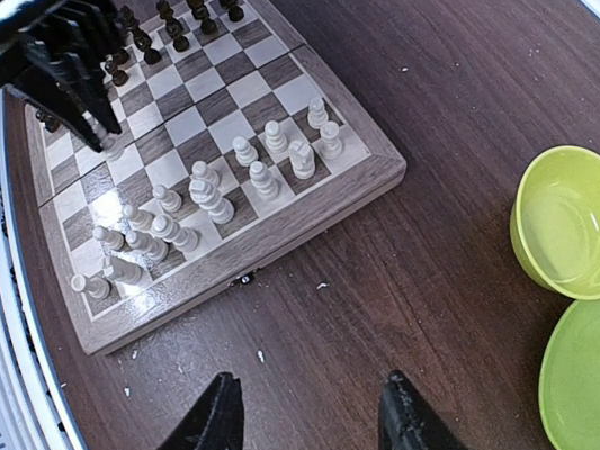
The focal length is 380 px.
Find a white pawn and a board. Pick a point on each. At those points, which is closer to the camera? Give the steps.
White pawn: at (182, 237), depth ~ 26.3 cm
Board: at (243, 75), depth ~ 31.7 cm
Depths: 26.3 < 31.7
Closer: white pawn
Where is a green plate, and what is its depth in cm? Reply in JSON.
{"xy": [598, 376], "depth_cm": 21.2}
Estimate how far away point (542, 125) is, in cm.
30.0
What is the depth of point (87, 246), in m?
0.274
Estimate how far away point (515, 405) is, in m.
0.221
